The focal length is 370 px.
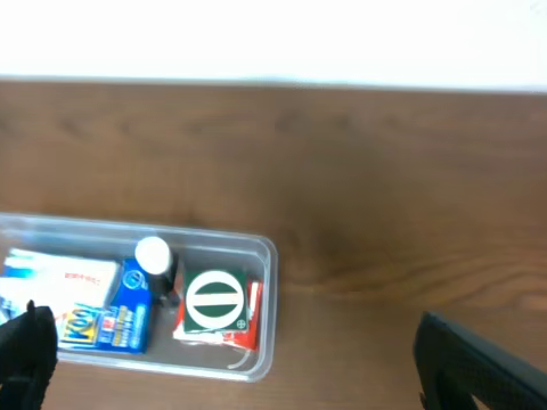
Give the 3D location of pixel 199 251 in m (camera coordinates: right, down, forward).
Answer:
(-0.082, 0.051, 0.405)

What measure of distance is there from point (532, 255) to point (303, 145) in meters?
0.333

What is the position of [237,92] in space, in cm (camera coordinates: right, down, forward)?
(-6.2, -19.3, 63.1)

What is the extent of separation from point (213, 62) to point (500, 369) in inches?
22.68

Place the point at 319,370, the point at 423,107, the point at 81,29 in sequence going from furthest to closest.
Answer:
1. the point at 423,107
2. the point at 81,29
3. the point at 319,370

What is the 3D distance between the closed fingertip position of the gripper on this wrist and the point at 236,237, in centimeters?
29.2

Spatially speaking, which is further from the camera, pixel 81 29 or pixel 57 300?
pixel 81 29

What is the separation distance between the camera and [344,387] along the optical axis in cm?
40.9

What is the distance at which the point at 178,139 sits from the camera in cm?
57.2

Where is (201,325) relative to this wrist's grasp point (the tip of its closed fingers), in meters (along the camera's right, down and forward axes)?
(-0.063, 0.087, 0.273)

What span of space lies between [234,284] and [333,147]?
29.0 cm

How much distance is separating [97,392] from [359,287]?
0.325 meters

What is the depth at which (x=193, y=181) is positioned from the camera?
1.748ft

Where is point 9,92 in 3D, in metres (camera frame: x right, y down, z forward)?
(-0.467, -0.200, 0.604)

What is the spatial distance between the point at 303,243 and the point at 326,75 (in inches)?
11.01

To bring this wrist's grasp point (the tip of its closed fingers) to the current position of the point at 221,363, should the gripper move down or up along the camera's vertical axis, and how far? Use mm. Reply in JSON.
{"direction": "down", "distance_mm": 144}

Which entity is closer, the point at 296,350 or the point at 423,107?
the point at 296,350

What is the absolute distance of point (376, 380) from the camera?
0.415 m

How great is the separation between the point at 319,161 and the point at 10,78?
574mm

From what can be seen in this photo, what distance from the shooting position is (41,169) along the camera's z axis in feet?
1.727

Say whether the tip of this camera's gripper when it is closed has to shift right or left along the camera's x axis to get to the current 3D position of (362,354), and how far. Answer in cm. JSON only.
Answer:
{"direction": "right", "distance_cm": 11.0}

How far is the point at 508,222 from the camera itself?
53.1cm

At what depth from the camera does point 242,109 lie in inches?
24.06

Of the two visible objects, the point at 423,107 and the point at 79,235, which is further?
the point at 423,107

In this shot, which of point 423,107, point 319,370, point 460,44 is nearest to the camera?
point 319,370

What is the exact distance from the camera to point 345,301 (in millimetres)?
458

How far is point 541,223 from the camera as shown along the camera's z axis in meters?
0.533
